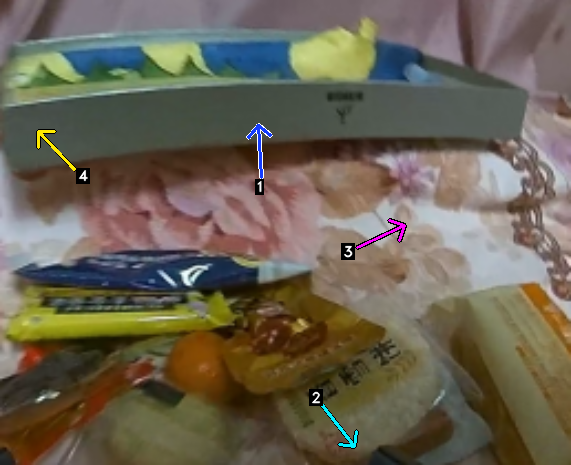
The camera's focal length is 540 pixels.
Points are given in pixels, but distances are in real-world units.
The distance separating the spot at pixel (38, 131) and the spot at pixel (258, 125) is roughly 11.3 centimeters.
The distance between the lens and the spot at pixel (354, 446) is 20.4 centimeters.
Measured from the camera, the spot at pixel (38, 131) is 23.8 centimeters away.
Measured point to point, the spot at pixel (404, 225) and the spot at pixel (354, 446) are 19.7 centimeters apart.
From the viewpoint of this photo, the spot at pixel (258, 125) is 28.7 centimeters away.
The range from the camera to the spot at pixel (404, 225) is 37.1 centimeters.
